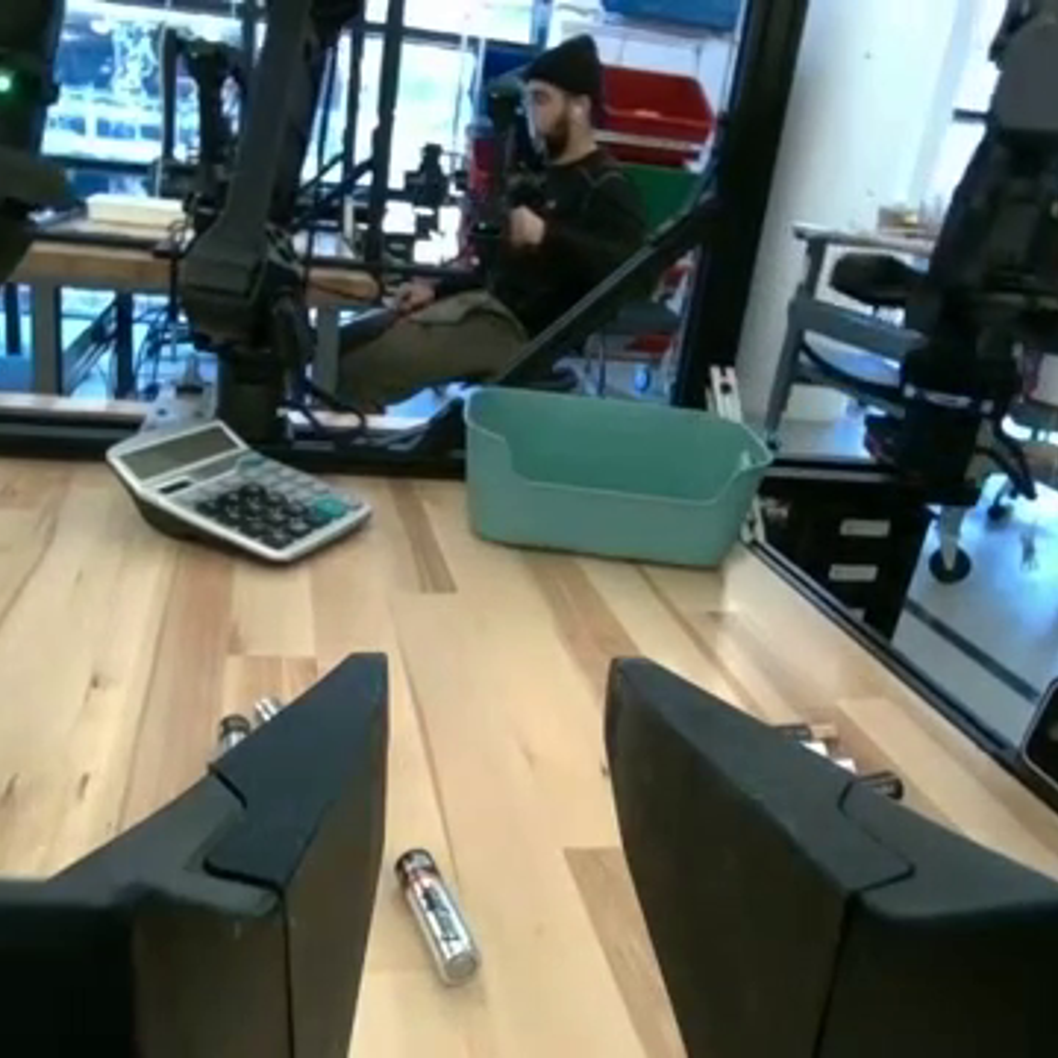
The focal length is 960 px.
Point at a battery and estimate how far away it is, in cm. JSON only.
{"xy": [421, 883], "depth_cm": 32.1}
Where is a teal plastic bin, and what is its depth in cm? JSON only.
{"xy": [583, 501], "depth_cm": 61.3}
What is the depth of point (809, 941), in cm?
6.3
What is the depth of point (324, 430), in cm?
79.0
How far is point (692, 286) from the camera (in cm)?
77.7
